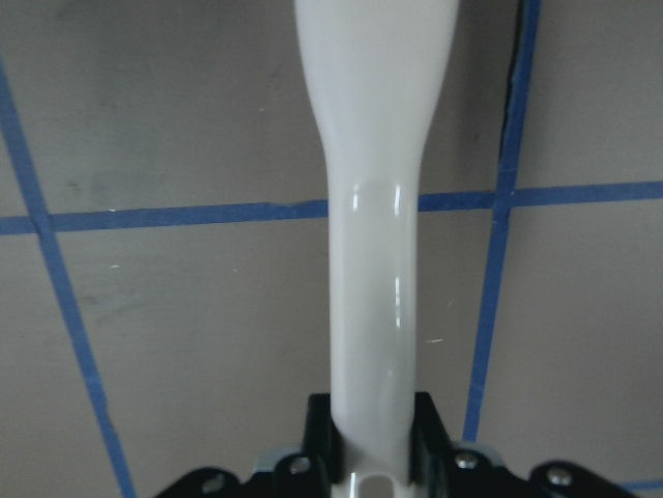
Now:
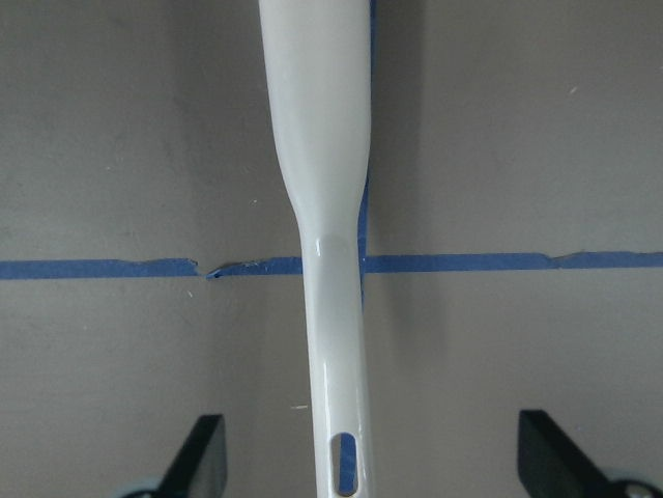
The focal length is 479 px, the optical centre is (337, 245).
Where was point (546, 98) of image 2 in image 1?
out of view
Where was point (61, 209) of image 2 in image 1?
[214, 153]
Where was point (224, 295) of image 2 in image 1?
hidden
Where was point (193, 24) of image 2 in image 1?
out of view
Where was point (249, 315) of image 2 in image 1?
hidden
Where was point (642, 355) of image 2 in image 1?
out of view
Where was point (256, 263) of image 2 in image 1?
hidden
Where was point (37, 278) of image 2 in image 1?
[191, 224]
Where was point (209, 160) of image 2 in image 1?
hidden
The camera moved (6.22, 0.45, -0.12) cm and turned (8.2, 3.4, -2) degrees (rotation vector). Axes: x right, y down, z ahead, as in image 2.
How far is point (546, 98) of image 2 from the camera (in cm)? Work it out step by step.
In image 1: out of view, so can't triangulate
Depth ≈ 23.7 cm
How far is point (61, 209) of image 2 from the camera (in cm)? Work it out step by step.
In image 1: (214, 153)
Lens distortion: small
Without the rotation = (214, 153) rotated by (-8.2, -3.4, 2) degrees = (188, 217)
Parallax in x = 188 − 61 = 127 px
Pixels from centre = 188 − 337 = -149 px
Depth = (focal length × move right − pixels from centre × move ahead) / parallax = (479 × 6.22 − (-149) × (-0.12)) / 127 = (2979.38 − 17.88) / 127 = 2961.5 / 127 = 23.3 cm
